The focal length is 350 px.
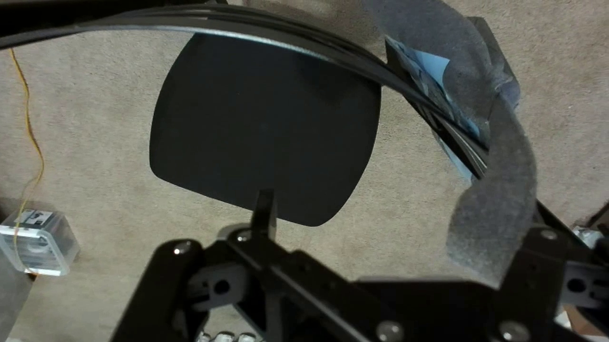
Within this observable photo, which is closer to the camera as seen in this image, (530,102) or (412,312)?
(412,312)

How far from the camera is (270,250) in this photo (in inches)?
4.24

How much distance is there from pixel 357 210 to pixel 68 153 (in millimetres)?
1161

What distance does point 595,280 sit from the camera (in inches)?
4.37

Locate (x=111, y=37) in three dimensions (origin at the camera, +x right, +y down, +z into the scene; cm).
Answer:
(-59.0, -40.5, 105.3)

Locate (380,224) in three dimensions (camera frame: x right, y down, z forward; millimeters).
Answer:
(320, 228, 1508)

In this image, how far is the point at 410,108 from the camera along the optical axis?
1.17m

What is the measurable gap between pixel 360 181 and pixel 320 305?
131.3 cm

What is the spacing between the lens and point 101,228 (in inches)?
63.75

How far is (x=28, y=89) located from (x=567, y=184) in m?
1.95

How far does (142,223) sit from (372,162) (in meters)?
1.05

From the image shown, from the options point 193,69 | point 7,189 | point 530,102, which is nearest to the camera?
point 193,69

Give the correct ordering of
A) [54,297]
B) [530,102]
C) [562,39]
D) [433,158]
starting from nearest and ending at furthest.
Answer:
[562,39] < [530,102] < [433,158] < [54,297]

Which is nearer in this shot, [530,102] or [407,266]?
[530,102]

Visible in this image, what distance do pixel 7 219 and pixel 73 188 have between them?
35.1 cm

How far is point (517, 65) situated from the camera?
1.05 m

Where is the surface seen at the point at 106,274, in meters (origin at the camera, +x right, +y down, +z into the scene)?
(-1.064, 0.547, 1.859)

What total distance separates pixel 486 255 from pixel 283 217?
702mm

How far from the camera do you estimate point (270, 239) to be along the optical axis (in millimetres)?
116

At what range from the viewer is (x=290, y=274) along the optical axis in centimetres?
9.0

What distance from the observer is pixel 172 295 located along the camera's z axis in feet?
0.29

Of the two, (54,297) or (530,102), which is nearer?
(530,102)

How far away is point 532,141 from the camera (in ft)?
3.96
